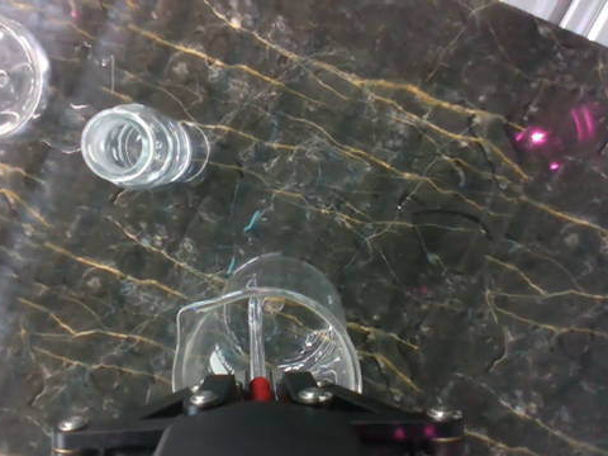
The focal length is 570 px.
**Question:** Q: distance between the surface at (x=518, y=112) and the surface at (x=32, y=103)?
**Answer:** About 295 millimeters

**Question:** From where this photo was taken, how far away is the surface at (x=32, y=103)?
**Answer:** About 347 millimeters

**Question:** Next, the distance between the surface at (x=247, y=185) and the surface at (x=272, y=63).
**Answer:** About 75 millimeters

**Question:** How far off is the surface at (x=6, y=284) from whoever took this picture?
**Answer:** About 363 millimeters

